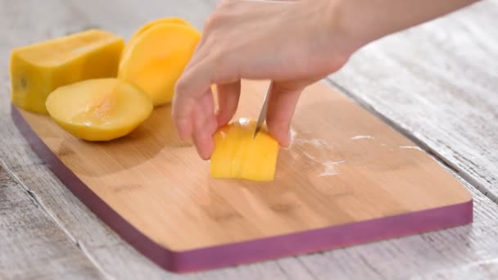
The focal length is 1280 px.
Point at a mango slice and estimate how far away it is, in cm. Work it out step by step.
Position in the image: (61, 65)
Edge pixels: (11, 86), (123, 40)
Apparent size = sqrt((123 - 11)**2 + (86 - 40)**2) = 121 px
True size ~ 10.0 cm
Distance from the camera = focal length * true size / apparent size = 1280 * 10.0 / 121 = 105.8 cm
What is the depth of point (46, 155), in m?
1.004
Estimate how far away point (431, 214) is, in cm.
91.4
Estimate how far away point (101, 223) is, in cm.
91.9
